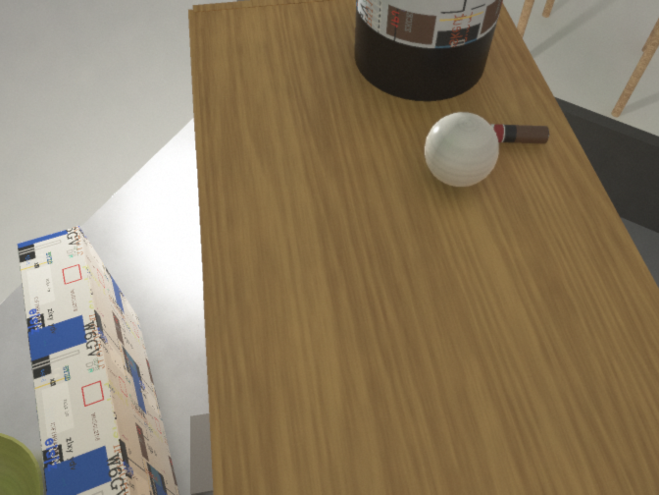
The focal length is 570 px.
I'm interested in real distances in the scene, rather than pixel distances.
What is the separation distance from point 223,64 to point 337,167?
4.54 inches

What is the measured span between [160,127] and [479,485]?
1.736 m

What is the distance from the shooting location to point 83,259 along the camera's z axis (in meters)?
0.557

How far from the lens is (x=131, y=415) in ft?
1.744

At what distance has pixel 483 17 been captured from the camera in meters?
0.317

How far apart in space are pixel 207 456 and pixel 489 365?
1.546ft

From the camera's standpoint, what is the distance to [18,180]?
1.686 meters

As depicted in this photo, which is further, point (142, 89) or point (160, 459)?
point (142, 89)

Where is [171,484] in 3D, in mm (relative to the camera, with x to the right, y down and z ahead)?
(-164, 245, 602)

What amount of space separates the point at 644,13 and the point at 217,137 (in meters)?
2.333

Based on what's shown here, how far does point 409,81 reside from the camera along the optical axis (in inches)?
13.62

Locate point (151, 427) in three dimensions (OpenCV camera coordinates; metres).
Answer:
(-0.183, 0.186, 0.600)

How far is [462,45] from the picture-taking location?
326 millimetres

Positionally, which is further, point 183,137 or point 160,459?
point 183,137

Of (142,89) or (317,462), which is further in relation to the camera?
(142,89)

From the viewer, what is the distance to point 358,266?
291 mm

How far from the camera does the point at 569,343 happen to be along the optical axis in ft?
0.875
